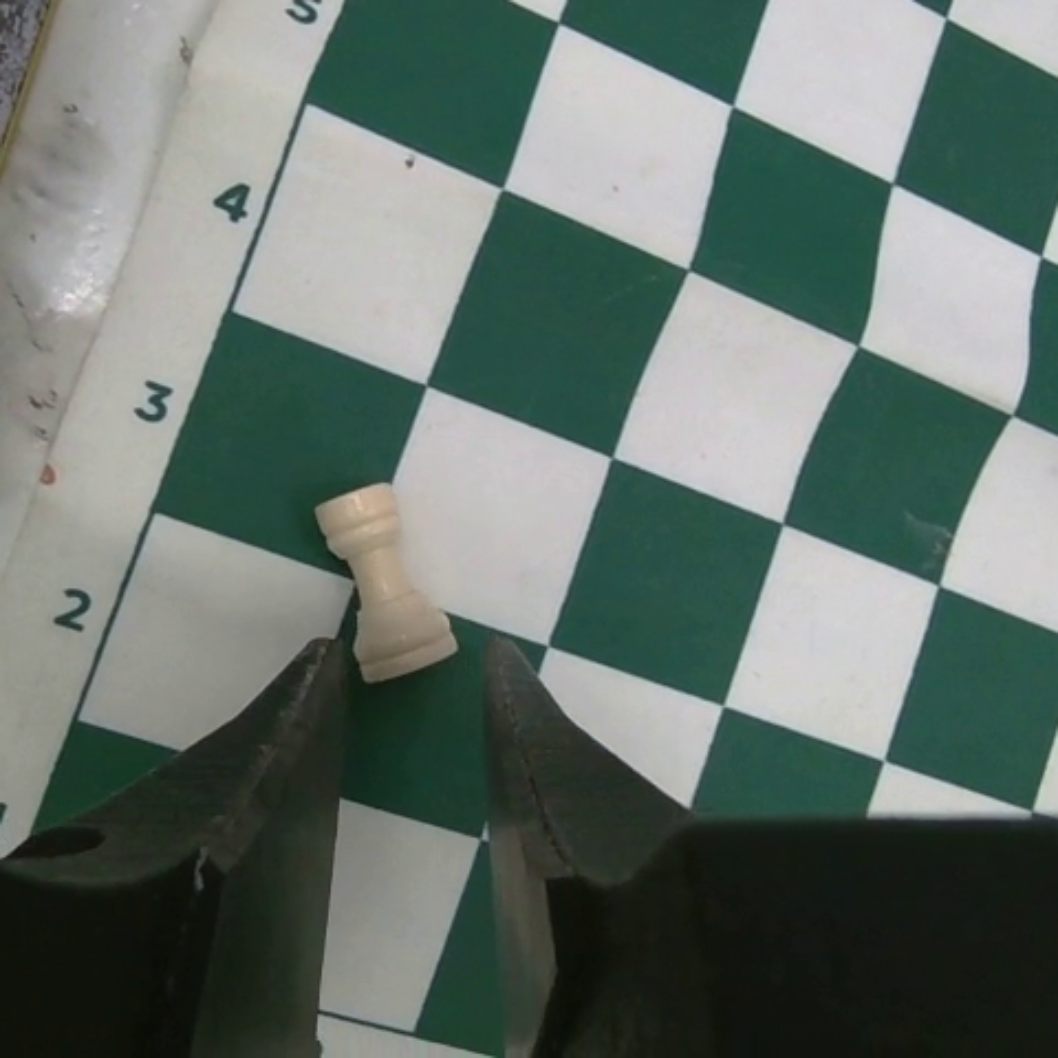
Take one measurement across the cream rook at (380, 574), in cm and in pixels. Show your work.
Real size ≈ 3.2 cm
Edge pixels: (353, 492), (413, 670)
Size in pixels = √((413 - 353)² + (670 - 492)²) = 188 px
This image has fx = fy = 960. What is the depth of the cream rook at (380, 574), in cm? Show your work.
Depth = focal length · real size / size in pixels = 960 · 3.2 / 188 = 16.3 cm
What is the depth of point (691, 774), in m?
0.181
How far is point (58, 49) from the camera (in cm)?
15.9
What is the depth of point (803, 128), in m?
0.185
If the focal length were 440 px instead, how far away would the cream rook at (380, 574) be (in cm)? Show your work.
Depth = focal length · real size / size in pixels = 440 · 3.2 / 188 = 7.5 cm
